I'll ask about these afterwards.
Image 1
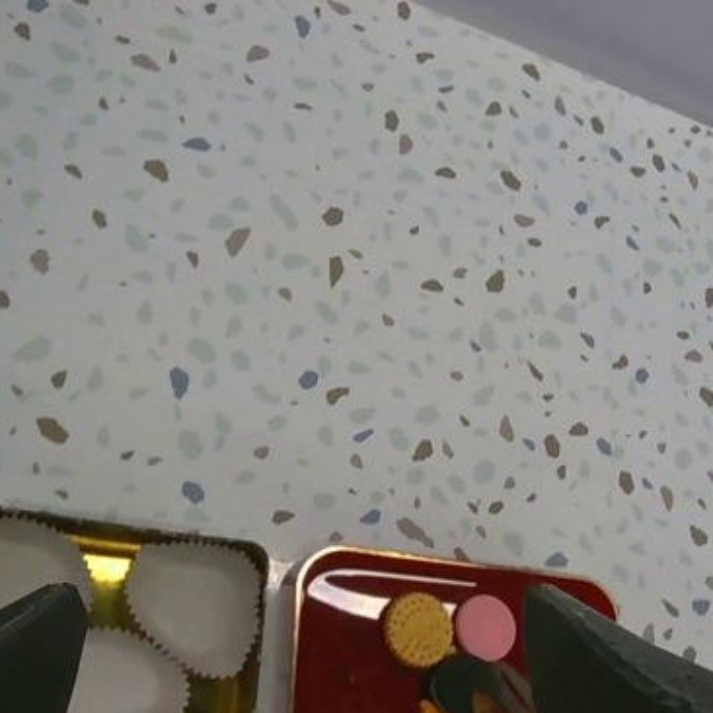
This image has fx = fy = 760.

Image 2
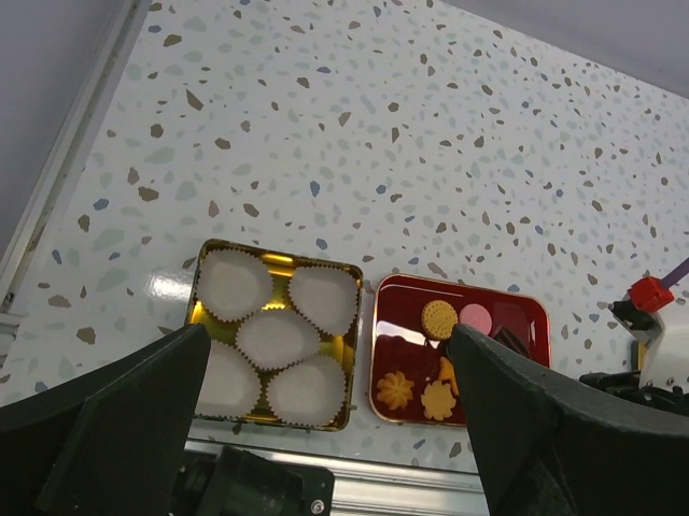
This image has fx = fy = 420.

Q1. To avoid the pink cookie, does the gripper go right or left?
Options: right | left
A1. left

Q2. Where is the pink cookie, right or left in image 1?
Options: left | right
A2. right

